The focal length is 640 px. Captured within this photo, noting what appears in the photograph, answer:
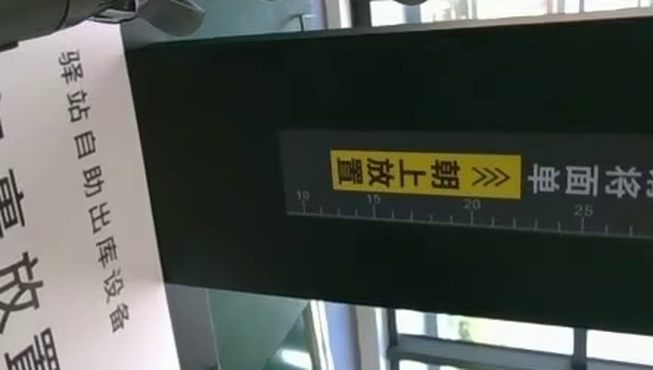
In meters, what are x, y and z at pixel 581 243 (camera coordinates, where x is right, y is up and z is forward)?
(0.109, -0.025, 0.286)

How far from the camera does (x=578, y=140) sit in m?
0.272

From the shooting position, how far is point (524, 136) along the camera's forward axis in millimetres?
278

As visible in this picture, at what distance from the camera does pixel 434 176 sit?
0.297m

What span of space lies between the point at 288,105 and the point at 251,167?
0.040 meters

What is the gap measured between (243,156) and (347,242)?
6.8cm

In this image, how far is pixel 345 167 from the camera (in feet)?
1.016

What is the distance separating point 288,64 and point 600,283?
0.170 metres

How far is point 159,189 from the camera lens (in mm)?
351

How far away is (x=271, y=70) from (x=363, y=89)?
0.151ft

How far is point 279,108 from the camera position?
31.0 centimetres

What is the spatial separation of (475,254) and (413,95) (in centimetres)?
8.0

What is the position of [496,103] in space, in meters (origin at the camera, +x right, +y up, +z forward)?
(0.072, 0.035, 0.277)

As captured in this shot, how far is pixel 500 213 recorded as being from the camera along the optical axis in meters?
0.293

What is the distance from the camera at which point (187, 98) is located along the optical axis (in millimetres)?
325

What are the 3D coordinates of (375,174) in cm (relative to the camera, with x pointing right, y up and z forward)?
(2.2, 0.5, 30.6)

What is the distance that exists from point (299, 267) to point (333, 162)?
0.208ft

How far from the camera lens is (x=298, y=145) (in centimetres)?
31.4
